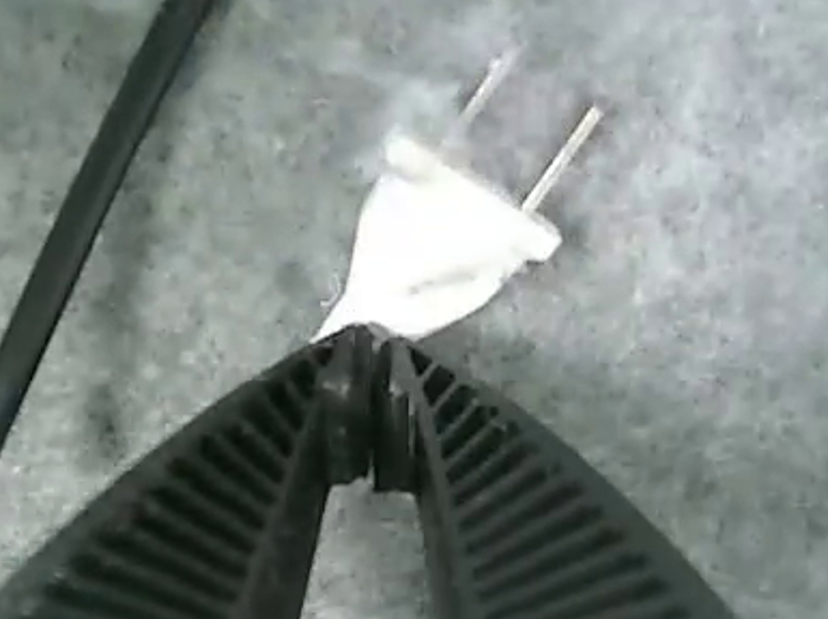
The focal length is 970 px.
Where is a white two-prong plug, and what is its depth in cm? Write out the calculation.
Pixel: (441, 231)
Endpoints: (367, 192), (548, 255)
Apparent size = sqrt((548 - 367)^2 + (255 - 192)^2) = 192 px
True size ≈ 2.5 cm
Distance from the camera = focal length * true size / apparent size = 970 * 2.5 / 192 = 12.6 cm
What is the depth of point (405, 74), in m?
0.124
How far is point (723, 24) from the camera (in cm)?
12.4
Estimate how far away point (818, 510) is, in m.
0.130
